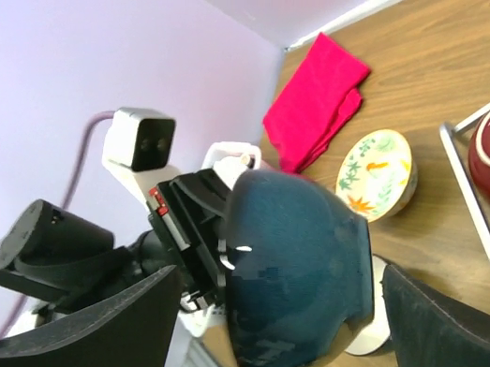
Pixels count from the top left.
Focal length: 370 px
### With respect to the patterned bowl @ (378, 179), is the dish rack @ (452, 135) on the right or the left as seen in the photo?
right

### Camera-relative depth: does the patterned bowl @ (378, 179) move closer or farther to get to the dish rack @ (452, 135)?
closer

